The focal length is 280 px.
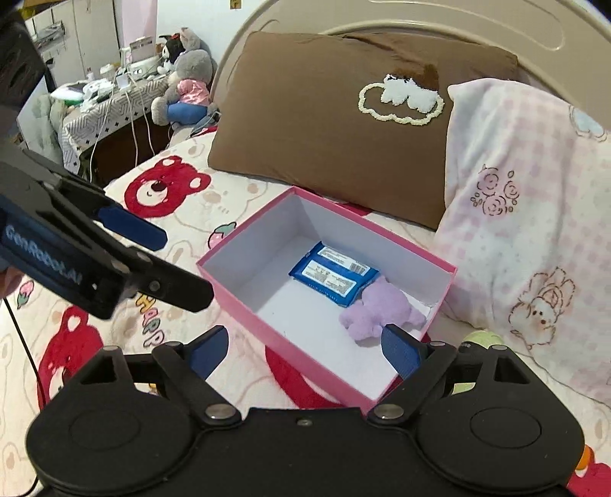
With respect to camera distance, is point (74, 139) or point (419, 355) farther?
point (74, 139)

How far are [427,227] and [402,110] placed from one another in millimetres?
219

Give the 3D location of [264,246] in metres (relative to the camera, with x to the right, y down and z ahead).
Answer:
(-0.065, -0.030, 0.469)

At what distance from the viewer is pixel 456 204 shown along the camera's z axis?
1.219ft

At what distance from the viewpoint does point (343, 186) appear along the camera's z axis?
525 millimetres

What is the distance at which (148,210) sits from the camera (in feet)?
1.907

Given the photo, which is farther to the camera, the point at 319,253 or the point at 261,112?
the point at 261,112

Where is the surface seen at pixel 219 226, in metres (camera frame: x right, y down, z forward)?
(-0.171, -0.076, 0.552)

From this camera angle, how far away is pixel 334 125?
47.8 centimetres

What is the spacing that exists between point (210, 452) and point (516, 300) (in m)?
0.413

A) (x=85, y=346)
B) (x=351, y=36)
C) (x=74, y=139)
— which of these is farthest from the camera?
(x=74, y=139)

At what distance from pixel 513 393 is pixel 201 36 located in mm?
1400

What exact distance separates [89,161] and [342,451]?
4.328 feet

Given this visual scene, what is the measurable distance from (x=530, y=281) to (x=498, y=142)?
0.635ft

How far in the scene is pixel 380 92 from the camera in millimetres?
411

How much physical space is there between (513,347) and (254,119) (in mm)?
661

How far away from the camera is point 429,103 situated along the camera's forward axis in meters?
0.365

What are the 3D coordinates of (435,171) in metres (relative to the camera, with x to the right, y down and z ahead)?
(0.211, -0.150, 0.406)

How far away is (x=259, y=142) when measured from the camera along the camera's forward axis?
0.573 metres

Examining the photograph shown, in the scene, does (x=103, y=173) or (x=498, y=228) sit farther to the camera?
(x=103, y=173)

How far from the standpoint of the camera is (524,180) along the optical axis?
0.923 ft

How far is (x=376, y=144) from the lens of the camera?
1.464 ft

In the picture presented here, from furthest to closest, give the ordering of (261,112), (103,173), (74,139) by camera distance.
(103,173) > (74,139) > (261,112)
